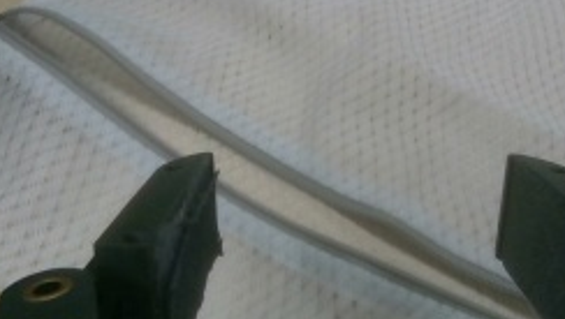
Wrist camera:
Operator: Depth order question: does the point at 411,313 come after the point at 318,174 going away from the camera?
Robot: nope
Operator: In terms of depth, which comes first from the camera: the point at 313,299 or the point at 367,139?
Robot: the point at 313,299
Operator: From the camera's point of view, which is nearer: the point at 3,283 or the point at 478,88?
Robot: the point at 3,283
Operator: How far off is the point at 448,84 from the point at 411,313 (cm)?
Robot: approximately 10.5 cm
Operator: How much distance separates the camera from the point at 448,84 (cm)?
Robot: approximately 22.1 cm
